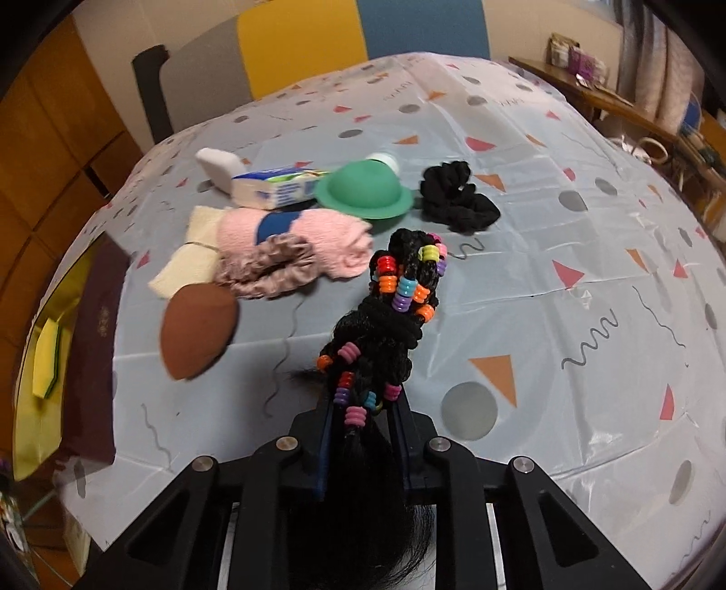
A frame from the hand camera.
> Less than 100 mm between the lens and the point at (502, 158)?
no
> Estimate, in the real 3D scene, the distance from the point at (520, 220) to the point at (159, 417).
314 mm
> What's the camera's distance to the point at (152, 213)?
315 mm
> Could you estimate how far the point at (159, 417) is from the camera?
154 mm
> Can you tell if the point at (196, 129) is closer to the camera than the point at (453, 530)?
no
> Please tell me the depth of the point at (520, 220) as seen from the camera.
189 mm
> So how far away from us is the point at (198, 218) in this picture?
214 mm
